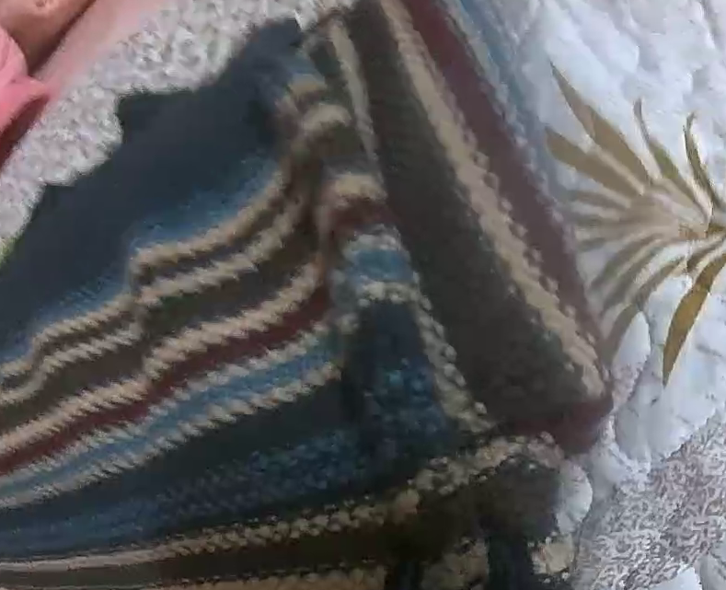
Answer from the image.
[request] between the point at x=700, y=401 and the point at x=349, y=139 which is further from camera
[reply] The point at x=349, y=139
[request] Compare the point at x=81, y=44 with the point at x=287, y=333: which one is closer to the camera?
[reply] The point at x=287, y=333
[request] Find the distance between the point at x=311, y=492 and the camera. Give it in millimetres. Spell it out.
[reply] One hundred thirty-seven millimetres
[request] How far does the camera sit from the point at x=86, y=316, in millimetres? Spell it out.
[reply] Two hundred twenty-three millimetres
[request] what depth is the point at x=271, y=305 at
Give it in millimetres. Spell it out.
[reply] One hundred sixty-six millimetres
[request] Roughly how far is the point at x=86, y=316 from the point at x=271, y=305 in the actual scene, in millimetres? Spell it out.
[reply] One hundred nine millimetres
